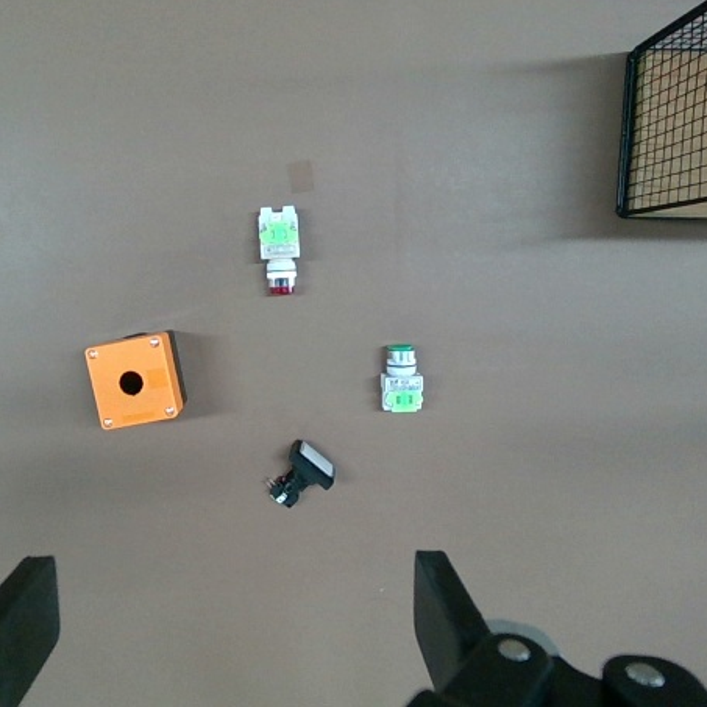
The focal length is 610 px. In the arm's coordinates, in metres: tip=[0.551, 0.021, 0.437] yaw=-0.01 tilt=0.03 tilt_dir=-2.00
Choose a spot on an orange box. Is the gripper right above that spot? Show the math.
Orange box: at (135, 381)
Where the gripper would land: (274, 349)
Gap right in the picture ≈ -0.127 m
Gap up in the picture ≈ -0.020 m
Picture right, in the arm's axes = (cos(yaw), sin(yaw)) = (cos(-0.01), sin(-0.01)) = (1.000, -0.010)
Picture up, in the arm's axes = (-sin(yaw), cos(yaw)) = (0.010, 1.000)
Move = gap right · picture right + gap up · picture up = -0.127 · (1.000, -0.010) + (-0.020) · (0.010, 1.000) = (-0.127, -0.019) m
Goal = tip + move = (0.551, 0.021) + (-0.127, -0.019) = (0.424, 0.002) m
Length of the move = √((-0.127)² + (-0.019)²) = 0.128 m
Lined up (within 0.02 m)? 0.128 ≥ 0.02, so no
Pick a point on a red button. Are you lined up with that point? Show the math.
Red button: at (281, 245)
Where the gripper would land: (274, 349)
Gap right in the picture ≈ 0.009 m
Gap up in the picture ≈ 0.102 m
Picture right, in the arm's axes = (cos(yaw), sin(yaw)) = (cos(-0.01), sin(-0.01)) = (1.000, -0.010)
Picture up, in the arm's axes = (-sin(yaw), cos(yaw)) = (0.010, 1.000)
Move = gap right · picture right + gap up · picture up = 0.009 · (1.000, -0.010) + 0.102 · (0.010, 1.000) = (0.010, 0.102) m
Goal = tip + move = (0.551, 0.021) + (0.010, 0.102) = (0.561, 0.123) m
Length of the move = √(0.010² + 0.102²) = 0.102 m
Lined up (within 0.02 m)? 0.102 ≥ 0.02, so no
